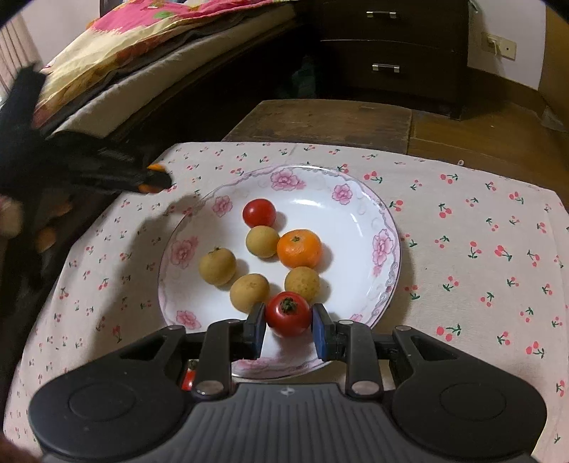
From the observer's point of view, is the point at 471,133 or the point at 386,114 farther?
the point at 471,133

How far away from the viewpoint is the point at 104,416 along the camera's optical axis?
3.8 cm

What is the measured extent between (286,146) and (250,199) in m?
0.11

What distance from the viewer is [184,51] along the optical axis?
372mm

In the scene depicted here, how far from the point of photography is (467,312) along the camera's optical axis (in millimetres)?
158

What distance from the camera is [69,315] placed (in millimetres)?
232

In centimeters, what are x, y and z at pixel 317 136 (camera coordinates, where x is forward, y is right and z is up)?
(34.1, 4.3, 15.3)

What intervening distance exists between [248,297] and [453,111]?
96.0 cm

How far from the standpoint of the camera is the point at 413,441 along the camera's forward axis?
0.123 ft

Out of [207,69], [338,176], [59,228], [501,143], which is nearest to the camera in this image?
[338,176]

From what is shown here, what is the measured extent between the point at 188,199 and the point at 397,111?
13.17 inches

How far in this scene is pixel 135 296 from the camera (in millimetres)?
231

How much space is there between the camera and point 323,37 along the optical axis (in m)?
0.69

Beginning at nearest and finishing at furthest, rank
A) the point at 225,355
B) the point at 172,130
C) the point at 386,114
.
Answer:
the point at 225,355 → the point at 386,114 → the point at 172,130

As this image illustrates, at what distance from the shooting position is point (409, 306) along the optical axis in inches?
6.89

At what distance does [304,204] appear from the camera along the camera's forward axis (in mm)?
241

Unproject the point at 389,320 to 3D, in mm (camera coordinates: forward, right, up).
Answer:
(174, 73, -51)

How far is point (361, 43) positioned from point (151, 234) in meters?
0.86

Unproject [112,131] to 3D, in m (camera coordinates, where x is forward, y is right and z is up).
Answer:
(0.324, -0.274, 0.183)

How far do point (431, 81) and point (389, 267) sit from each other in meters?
0.86

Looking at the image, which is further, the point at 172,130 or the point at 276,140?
the point at 172,130

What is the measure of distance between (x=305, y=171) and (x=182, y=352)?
197mm
